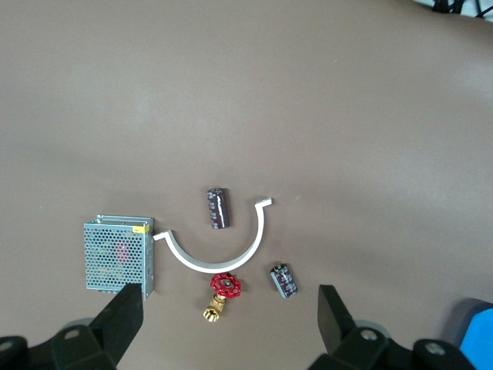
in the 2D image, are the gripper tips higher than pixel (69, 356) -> Yes.
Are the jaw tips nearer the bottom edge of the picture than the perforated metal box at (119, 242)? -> Yes.
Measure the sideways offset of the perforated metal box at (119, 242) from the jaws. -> Something like 19.5 cm left.
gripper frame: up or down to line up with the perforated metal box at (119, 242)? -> It's down.
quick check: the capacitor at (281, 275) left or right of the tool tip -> I'd say right.
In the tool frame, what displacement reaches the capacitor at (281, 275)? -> Move the gripper 6.1 cm right, 10.3 cm down and 30.2 cm forward.
